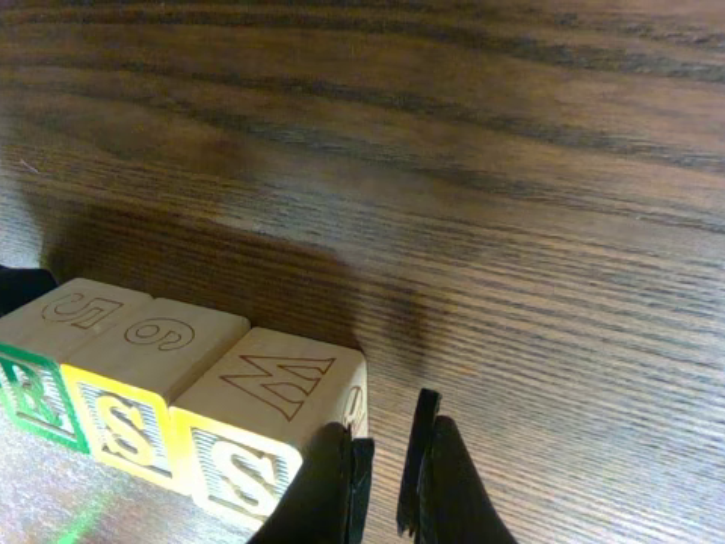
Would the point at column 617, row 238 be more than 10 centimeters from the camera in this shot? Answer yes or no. No
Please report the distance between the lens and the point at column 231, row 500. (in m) 0.104
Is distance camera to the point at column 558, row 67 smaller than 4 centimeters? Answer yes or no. No
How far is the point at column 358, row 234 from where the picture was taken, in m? 0.100
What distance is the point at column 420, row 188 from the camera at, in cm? 9.1
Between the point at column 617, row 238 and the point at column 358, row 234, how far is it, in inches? 1.9
